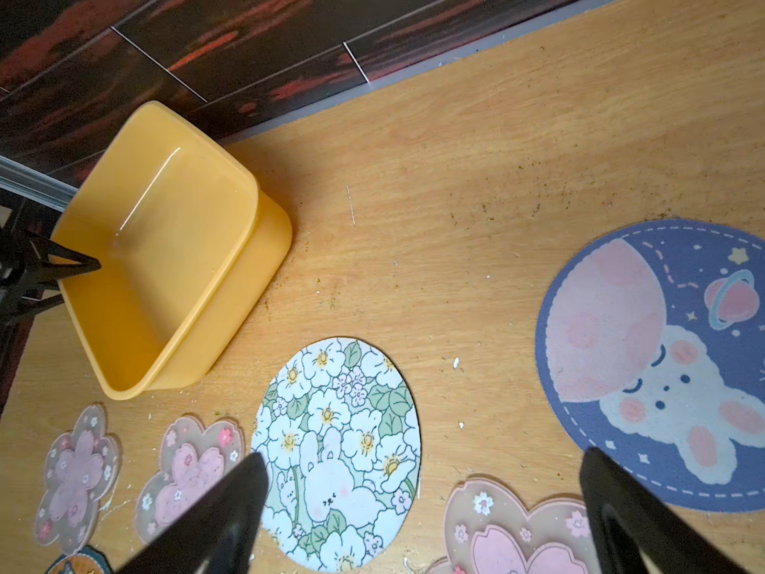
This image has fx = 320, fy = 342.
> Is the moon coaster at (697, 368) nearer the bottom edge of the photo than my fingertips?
No.
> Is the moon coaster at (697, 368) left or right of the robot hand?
Pretty sure it's right.
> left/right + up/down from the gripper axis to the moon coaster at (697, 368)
It's 7.3 in to the right and 2.0 in down.
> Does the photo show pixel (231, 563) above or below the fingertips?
In the photo, pixel (231, 563) is below the fingertips.
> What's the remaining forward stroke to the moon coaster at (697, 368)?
4.1 in from the fingertips.
